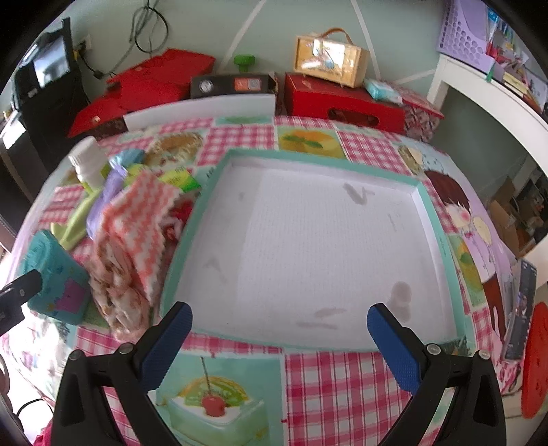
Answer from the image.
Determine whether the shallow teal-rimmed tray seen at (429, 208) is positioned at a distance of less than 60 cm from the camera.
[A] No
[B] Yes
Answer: B
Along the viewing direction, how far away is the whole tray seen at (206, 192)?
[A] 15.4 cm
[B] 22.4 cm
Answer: B
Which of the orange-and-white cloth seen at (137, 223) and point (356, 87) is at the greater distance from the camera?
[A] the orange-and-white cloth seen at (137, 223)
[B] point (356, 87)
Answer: B
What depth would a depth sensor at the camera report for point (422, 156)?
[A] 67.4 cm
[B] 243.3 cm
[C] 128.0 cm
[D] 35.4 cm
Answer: D
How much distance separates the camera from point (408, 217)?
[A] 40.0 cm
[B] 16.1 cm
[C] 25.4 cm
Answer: C
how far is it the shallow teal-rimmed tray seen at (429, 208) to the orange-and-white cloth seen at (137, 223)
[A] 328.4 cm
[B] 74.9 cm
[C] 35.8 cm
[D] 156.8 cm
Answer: C
